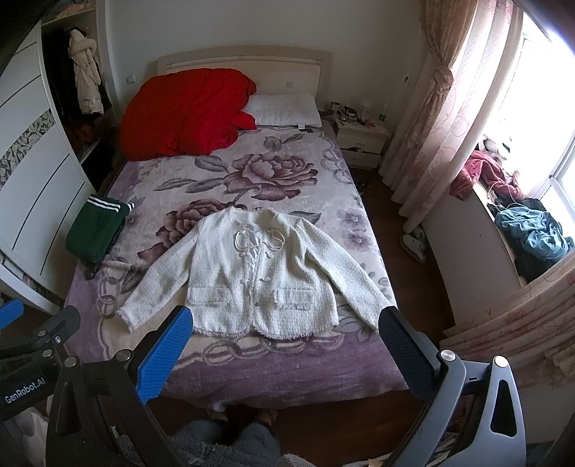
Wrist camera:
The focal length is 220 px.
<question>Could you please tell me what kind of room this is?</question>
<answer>A bedroom</answer>
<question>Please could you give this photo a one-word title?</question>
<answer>Bedroom</answer>
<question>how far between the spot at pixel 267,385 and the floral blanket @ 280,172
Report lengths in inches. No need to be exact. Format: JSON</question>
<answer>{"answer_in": 38}</answer>
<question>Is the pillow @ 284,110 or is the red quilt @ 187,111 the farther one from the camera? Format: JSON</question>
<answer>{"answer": "pillow"}</answer>
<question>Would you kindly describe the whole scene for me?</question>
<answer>A white long-sleeved garment is spread out on a bed with a floral cover, with a bunched red item and a white pillow near the headboard. A dark green item lies on the left side of the bed, and a bedside table and a curtained window are on the right. Black and blue gripper parts are visible along the bottom of the view.</answer>
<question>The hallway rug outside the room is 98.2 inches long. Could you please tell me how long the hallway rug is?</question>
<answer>98.2 inches</answer>
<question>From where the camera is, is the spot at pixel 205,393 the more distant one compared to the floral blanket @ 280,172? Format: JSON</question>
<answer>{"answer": false}</answer>
